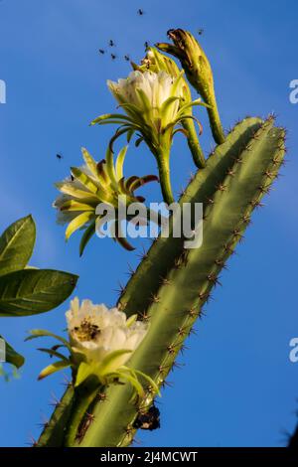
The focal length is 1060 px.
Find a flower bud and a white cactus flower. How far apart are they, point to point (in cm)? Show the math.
Flower bud: at (196, 73), depth ≈ 120.6 cm
White cactus flower: at (151, 114), depth ≈ 112.2 cm
Gap in the image plane ≈ 7.7 cm
Depth gap = 120.6 − 112.2 = 8.4 cm
Straight-line distance = √(gap in the image plane² + depth gap²) = √(7.7² + 8.4²) = 11.4 cm
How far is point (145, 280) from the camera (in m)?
1.12
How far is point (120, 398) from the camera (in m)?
1.04
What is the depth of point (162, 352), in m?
1.08
